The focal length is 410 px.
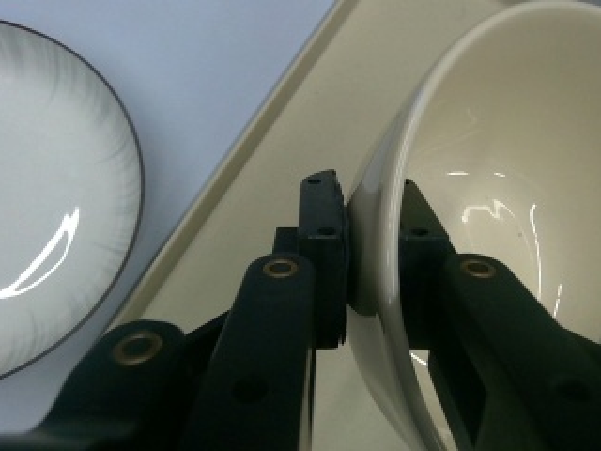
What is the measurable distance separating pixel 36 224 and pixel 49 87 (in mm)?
74

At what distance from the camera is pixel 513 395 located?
0.049 m

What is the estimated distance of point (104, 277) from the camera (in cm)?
20.5

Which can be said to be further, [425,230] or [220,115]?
[220,115]

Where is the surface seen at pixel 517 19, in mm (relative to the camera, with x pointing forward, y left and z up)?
(97, -54, 51)

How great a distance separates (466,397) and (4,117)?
0.854ft

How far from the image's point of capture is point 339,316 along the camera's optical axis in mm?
81

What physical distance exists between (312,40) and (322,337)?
20.6 centimetres

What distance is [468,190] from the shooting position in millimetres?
152

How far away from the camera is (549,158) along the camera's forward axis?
14.6 centimetres

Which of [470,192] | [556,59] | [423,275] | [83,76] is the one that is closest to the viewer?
[423,275]

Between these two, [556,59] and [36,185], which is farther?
[36,185]

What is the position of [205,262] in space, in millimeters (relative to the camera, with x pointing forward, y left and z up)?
(226, 51, -20)

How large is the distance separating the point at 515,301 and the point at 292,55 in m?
0.224

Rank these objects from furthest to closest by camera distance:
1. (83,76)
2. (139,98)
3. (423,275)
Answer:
(139,98), (83,76), (423,275)

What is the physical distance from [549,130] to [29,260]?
0.246 metres

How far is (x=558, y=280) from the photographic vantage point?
0.159 meters

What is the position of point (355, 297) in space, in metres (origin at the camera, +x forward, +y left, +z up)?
(0.088, -0.012, -0.016)

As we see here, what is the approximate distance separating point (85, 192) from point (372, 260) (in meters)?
0.194

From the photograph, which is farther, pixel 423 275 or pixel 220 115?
pixel 220 115

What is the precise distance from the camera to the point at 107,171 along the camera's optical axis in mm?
222

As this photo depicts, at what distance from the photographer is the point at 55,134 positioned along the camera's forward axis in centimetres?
22.6

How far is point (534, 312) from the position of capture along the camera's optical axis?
62 mm
